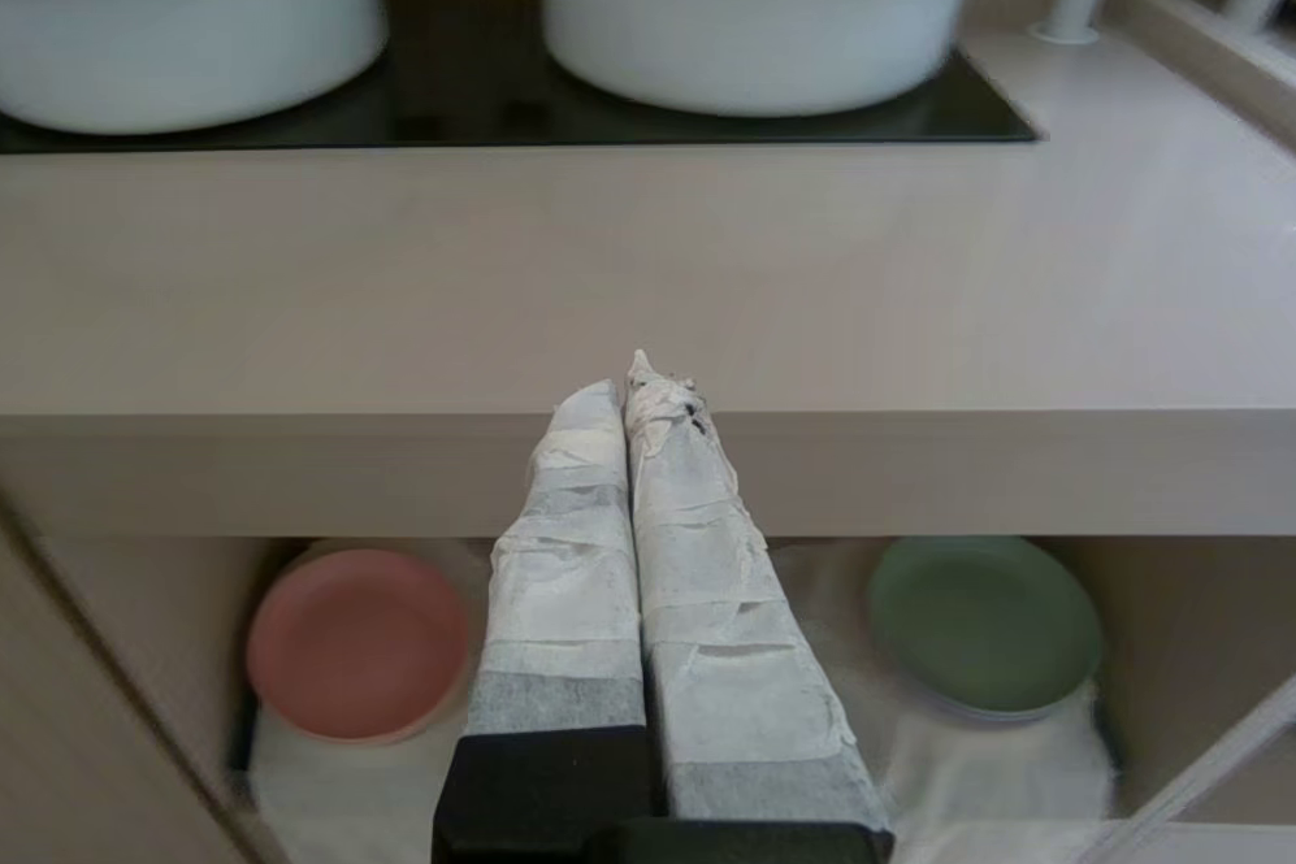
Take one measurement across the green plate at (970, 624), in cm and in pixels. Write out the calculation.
Real size ≈ 19.8 cm
Edge pixels: (868, 624), (1101, 624)
Size in the image = 1101 - 868 = 233 px
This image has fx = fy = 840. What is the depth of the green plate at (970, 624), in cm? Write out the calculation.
Depth = focal length · real size / size in the image = 840 · 19.8 / 233 = 71.4 cm
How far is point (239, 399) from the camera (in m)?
0.397
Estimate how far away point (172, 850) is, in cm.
74.4
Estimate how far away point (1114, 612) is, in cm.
72.5
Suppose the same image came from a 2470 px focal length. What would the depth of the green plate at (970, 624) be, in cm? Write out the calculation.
Depth = focal length · real size / size in the image = 2470 · 19.8 / 233 = 209.9 cm
